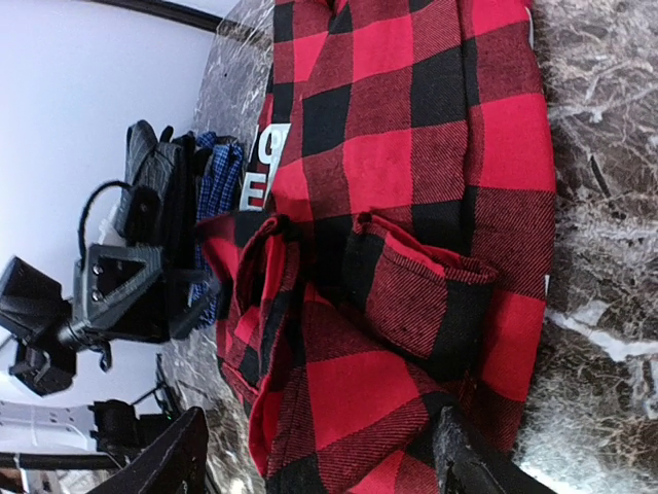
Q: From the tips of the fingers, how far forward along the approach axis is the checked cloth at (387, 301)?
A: 52 millimeters or so.
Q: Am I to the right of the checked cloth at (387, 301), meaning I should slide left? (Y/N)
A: N
